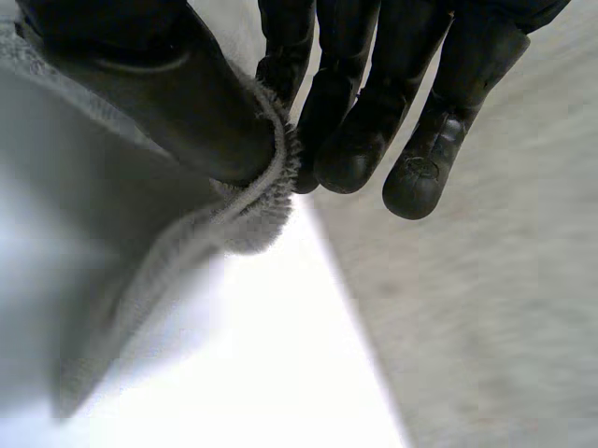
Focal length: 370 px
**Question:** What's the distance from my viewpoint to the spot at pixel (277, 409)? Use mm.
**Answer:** 339 millimetres

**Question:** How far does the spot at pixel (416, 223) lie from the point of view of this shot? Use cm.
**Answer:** 58.9 centimetres

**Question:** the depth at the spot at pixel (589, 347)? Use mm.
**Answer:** 480 millimetres

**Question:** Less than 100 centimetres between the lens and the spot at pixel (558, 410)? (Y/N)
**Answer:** Y

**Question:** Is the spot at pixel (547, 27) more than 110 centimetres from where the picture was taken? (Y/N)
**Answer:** N

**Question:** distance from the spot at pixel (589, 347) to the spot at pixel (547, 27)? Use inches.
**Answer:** 17.9 inches

